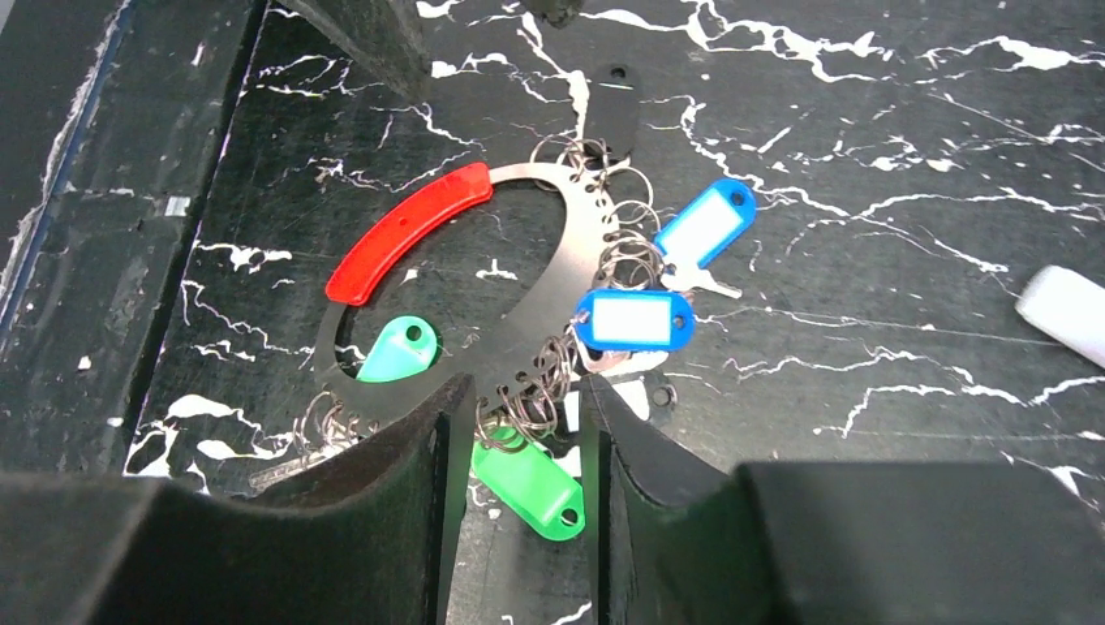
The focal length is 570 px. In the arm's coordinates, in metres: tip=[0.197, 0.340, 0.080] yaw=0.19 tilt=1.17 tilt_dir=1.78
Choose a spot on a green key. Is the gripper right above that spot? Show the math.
Green key: pixel (523, 475)
Where the gripper would land: (539, 414)
Error right in the picture ≈ -0.006 m
Error up in the picture ≈ -0.021 m
Picture right, in the arm's axes = (cos(yaw), sin(yaw)) = (cos(0.19), sin(0.19)) = (0.982, 0.189)
Picture up, in the arm's axes = (-sin(yaw), cos(yaw)) = (-0.189, 0.982)
Move = error right × picture right + error up × picture up = -0.006 × (0.982, 0.189) + (-0.021) × (-0.189, 0.982) = (-0.002, -0.022) m
Target = tip + move = (0.197, 0.340) + (-0.002, -0.022) = (0.195, 0.318) m
Length of the move = √((-0.002)² + (-0.022)²) = 0.022 m
Lined up (within 0.02 m)? 0.022 ≥ 0.02, so no
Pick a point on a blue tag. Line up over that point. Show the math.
Blue tag: pixel (627, 319)
Where the gripper would land: (539, 414)
Error right in the picture ≈ 0.033 m
Error up in the picture ≈ 0.031 m
Picture right, in the arm's axes = (cos(yaw), sin(yaw)) = (cos(0.19), sin(0.19)) = (0.982, 0.189)
Picture up, in the arm's axes = (-sin(yaw), cos(yaw)) = (-0.189, 0.982)
Move = error right × picture right + error up × picture up = 0.033 × (0.982, 0.189) + 0.031 × (-0.189, 0.982) = (0.027, 0.037) m
Target = tip + move = (0.197, 0.340) + (0.027, 0.037) = (0.224, 0.377) m
Length of the move = √(0.027² + 0.037²) = 0.046 m
Lined up before the move (within 0.02 m)? 0.046 ≥ 0.02, so no
